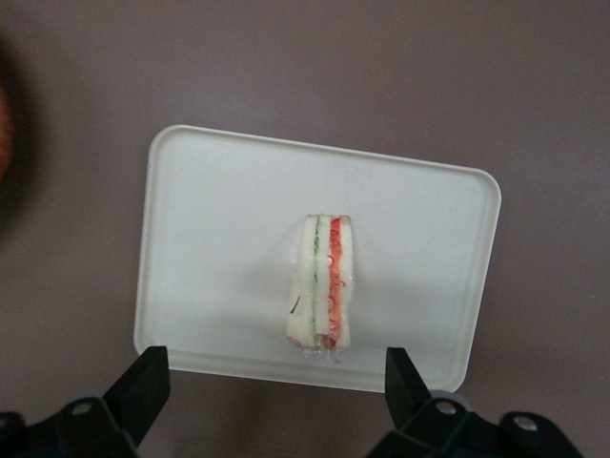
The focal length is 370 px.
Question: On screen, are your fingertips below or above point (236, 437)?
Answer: Above

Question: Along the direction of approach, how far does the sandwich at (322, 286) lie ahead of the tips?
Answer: 219 mm

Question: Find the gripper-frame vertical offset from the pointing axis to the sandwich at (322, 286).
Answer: Down: 39 mm

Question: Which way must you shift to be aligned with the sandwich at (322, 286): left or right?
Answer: Right

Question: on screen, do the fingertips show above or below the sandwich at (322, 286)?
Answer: Below

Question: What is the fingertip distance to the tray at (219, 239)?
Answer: 258 mm

